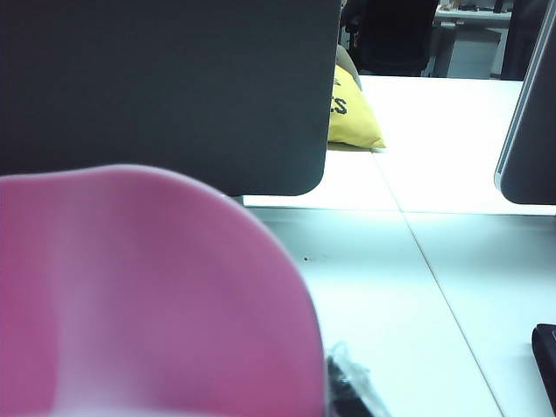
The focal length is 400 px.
Need depth of the point at (525, 152) from the camera. Measure in m. No need to be exact. 0.43 meters
Give me the depth of the point at (124, 93). Measure in m. No need to be exact. 0.39 meters
What is the distance between the camera and the point at (538, 340), in m? No need to be exact. 0.29 meters
nearer the camera? the point at (282, 21) or the point at (473, 129) The point at (282, 21)
Checking: how far is the point at (146, 42) from my camera right now, in m? No need to be exact. 0.37 meters
what depth is the point at (191, 113) at
Measure in m. No need to be exact. 0.40 meters
